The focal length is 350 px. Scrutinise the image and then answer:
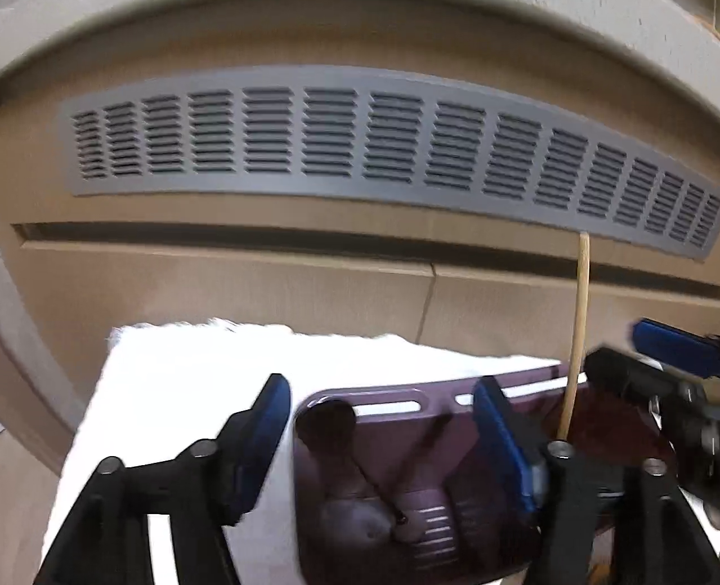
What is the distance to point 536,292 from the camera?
25.1 centimetres

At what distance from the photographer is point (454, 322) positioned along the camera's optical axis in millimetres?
272

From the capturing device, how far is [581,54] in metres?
0.138

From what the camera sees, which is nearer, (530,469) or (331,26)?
(530,469)

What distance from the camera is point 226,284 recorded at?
10.15 inches

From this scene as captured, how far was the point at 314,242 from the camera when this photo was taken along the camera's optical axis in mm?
243

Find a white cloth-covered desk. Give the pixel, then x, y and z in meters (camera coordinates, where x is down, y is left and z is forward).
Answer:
(182, 374), at (0.067, 0.146, 0.252)

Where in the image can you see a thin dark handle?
(372, 483)

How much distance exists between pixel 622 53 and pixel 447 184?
0.475ft

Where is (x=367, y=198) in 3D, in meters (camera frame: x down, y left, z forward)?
(-0.058, -0.005, 0.207)

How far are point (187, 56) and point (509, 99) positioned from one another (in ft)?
0.631

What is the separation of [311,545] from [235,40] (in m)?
0.240

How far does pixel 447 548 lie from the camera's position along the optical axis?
0.168 meters

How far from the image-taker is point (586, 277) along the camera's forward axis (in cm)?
14.1

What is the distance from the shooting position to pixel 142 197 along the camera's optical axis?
0.209 m

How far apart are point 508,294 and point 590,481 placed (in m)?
0.208

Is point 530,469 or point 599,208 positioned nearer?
point 530,469

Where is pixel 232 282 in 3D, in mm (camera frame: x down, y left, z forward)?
(-7, 99, 257)

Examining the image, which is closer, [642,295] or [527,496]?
[527,496]
